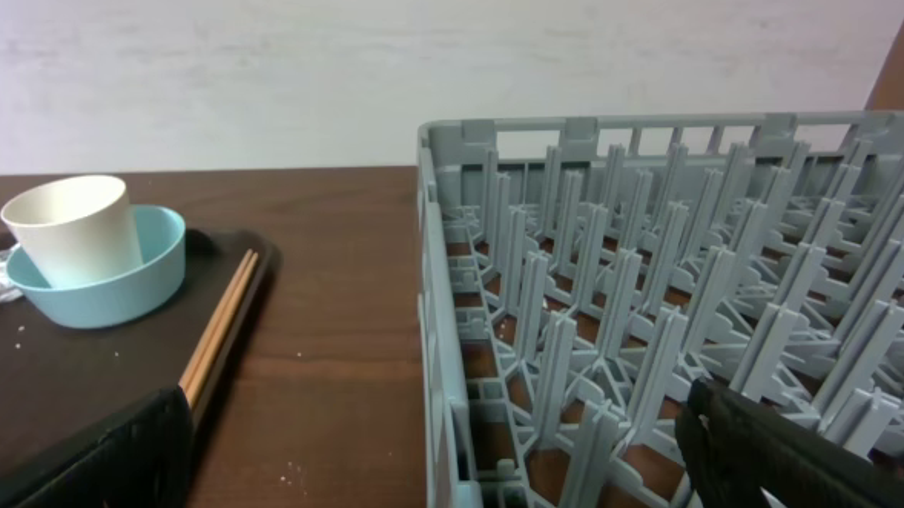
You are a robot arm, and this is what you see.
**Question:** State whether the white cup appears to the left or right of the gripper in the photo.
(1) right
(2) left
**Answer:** (2)

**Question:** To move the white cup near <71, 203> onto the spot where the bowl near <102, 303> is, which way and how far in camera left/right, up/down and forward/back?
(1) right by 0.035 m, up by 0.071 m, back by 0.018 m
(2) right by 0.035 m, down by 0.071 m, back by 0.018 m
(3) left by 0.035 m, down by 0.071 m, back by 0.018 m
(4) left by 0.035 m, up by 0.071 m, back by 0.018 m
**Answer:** (2)

